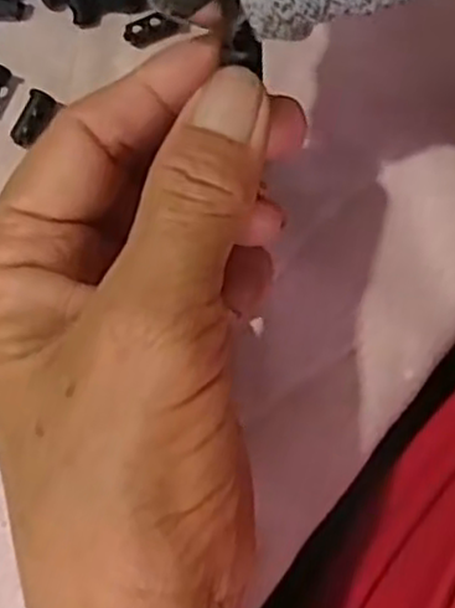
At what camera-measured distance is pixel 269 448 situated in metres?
0.226

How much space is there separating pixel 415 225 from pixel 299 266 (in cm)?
3.6

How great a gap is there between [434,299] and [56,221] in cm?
11.5

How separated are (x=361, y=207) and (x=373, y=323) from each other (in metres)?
0.034

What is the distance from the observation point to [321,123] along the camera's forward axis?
24.4 cm

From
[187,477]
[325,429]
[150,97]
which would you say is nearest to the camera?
[187,477]

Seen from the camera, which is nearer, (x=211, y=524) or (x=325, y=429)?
(x=211, y=524)

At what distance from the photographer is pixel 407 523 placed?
23.6cm

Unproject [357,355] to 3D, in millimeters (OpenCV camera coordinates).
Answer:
(35, 13, 232)

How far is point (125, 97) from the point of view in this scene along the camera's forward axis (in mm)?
180

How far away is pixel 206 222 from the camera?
0.163m

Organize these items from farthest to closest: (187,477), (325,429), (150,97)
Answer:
(325,429), (150,97), (187,477)

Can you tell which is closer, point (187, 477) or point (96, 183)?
point (187, 477)

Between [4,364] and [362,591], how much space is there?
122 millimetres

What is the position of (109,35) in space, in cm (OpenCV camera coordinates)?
(-3.6, -8.3, 24.6)

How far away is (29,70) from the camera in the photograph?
24.2 cm

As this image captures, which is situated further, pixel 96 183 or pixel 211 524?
pixel 96 183

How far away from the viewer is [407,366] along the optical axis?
235 millimetres

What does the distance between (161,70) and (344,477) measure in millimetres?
118

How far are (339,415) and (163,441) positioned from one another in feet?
0.287

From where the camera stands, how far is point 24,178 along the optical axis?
17.8cm

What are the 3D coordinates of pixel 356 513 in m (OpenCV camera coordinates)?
(0.036, 0.058, 0.246)

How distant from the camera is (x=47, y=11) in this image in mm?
245
